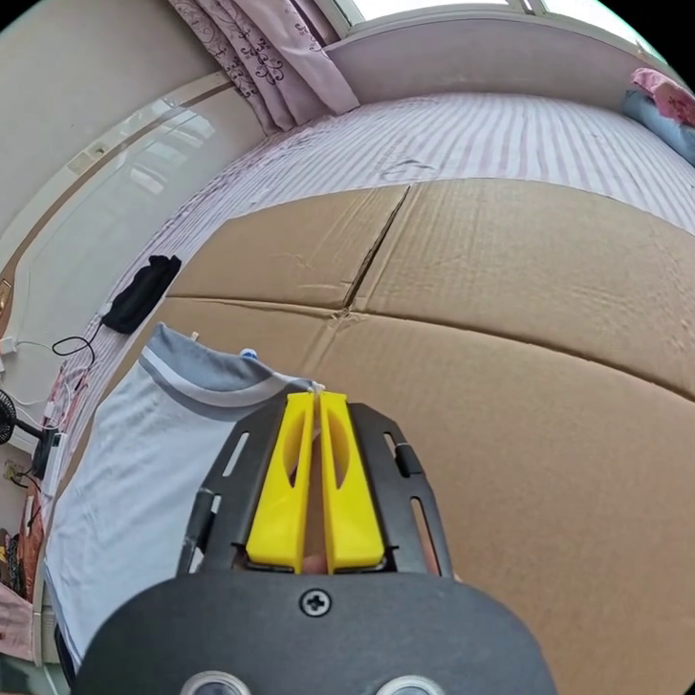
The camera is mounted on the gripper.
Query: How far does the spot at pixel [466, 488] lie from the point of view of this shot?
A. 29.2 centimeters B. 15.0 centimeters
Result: B. 15.0 centimeters
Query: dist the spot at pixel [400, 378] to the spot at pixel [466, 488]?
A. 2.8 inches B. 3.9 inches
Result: B. 3.9 inches
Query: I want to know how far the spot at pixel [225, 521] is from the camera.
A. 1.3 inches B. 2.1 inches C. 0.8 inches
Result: B. 2.1 inches
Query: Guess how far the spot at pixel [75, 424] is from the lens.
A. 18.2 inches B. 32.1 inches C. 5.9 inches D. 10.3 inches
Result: A. 18.2 inches
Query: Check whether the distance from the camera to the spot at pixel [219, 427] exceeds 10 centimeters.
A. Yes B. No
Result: A. Yes
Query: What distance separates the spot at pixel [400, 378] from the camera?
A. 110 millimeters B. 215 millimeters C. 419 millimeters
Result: B. 215 millimeters
